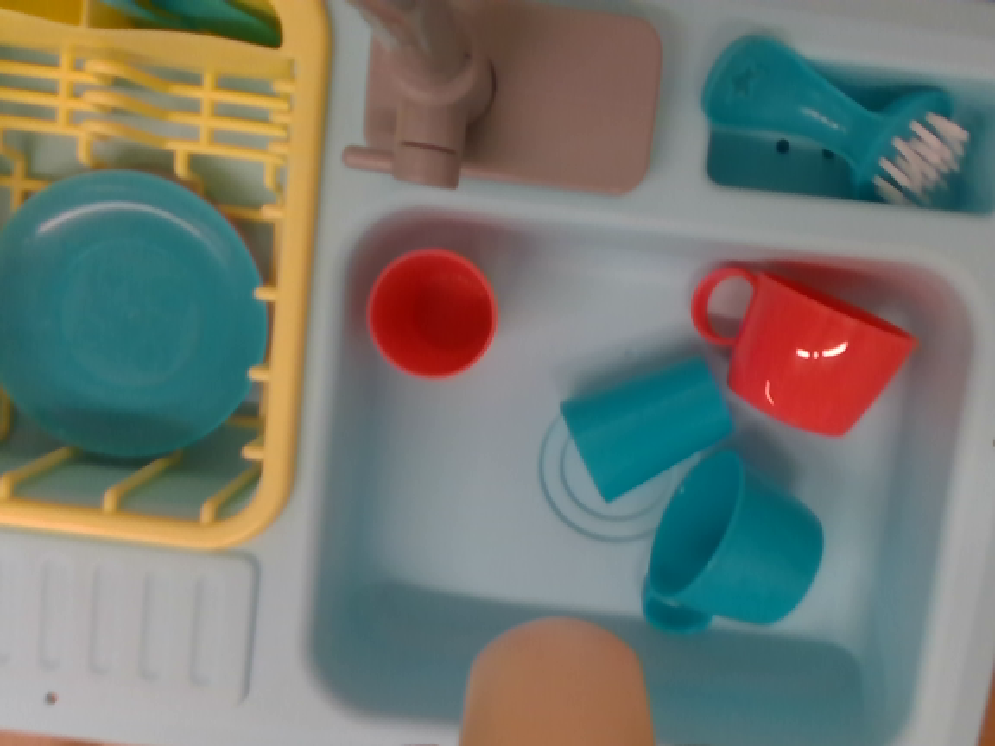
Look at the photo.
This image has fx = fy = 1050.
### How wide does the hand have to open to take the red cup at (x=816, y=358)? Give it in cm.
4 centimeters

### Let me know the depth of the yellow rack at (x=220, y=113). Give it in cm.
35 centimeters

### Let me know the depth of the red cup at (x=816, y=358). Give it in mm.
343 millimeters

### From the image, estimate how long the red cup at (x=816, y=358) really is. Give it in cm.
7 centimeters

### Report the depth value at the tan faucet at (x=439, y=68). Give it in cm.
25 centimeters

